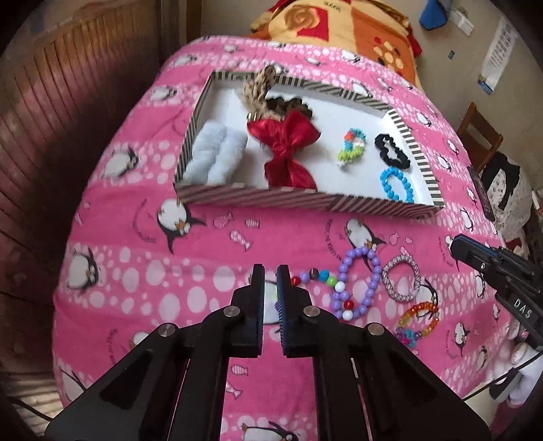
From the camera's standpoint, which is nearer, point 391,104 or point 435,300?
point 435,300

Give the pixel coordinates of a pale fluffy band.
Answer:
[213, 152]

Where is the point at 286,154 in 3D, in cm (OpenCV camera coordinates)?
(1.8, -6.9, 20.7)

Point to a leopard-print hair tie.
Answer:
[259, 88]

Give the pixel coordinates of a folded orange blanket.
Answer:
(339, 30)

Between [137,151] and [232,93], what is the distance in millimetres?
170

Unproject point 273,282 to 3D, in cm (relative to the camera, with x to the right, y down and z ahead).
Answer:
(0.4, 5.1, 17.5)

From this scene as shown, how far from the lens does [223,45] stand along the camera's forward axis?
0.346 meters

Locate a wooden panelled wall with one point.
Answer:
(68, 101)

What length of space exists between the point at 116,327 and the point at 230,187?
0.162 m

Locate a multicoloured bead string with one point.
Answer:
[322, 275]

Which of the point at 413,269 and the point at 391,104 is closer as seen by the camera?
the point at 413,269

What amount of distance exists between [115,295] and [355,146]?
33.4 cm

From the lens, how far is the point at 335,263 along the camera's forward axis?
0.629ft

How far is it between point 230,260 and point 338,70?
0.462m

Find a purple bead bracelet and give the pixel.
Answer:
(373, 281)

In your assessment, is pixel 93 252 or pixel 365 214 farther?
pixel 365 214

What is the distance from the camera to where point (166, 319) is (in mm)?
145

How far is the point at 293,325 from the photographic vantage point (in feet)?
0.230

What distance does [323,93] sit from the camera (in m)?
0.296

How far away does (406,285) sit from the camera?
0.193m

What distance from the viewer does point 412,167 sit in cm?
26.8

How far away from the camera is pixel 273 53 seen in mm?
360
